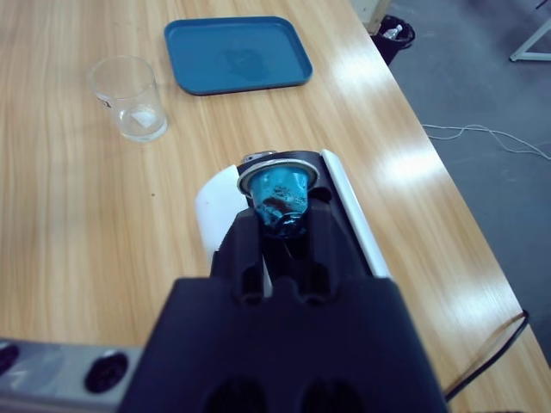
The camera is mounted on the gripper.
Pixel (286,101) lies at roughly 17.1 in from the camera.
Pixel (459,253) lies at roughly 15.3 in from the camera.
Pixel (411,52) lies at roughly 69.6 in from the camera.
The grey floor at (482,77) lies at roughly 71.5 in from the camera.
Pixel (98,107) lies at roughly 14.6 in from the camera.
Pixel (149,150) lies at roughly 14.2 in from the camera.
